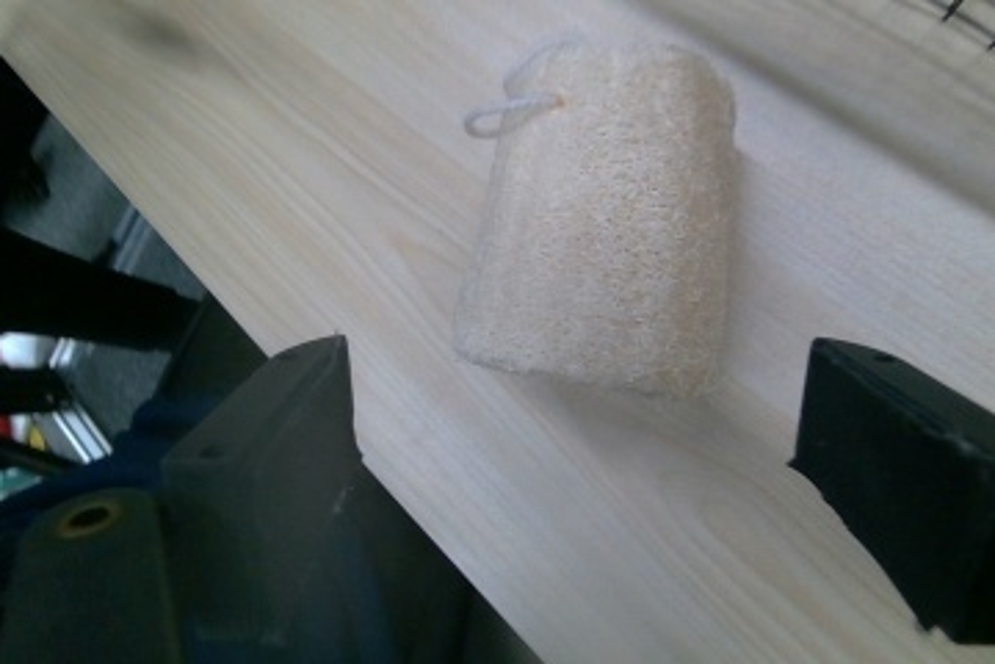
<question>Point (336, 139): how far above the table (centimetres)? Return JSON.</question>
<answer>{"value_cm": 0.0}</answer>
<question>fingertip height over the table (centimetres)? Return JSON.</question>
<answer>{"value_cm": 7.7}</answer>
